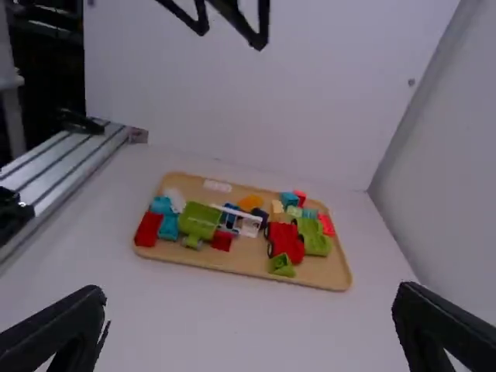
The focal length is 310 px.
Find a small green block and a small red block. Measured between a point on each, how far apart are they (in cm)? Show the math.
Small green block: at (280, 263), depth: about 50.5 cm
Small red block: at (145, 238), depth: about 48.5 cm
Gap in the image plane: about 22.2 cm
Depth gap = 50.5 - 48.5 = 2.0 cm
Total distance = sqrt(gap in the image plane^2 + depth gap^2) = sqrt(22.2^2 + 2.0^2) = 22.3 cm
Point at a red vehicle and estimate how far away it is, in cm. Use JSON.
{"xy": [283, 236], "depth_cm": 55.4}
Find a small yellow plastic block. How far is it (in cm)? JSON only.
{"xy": [252, 201], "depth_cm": 63.7}
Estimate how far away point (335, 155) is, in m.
0.814
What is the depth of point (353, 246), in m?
0.630
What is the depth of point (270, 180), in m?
0.793
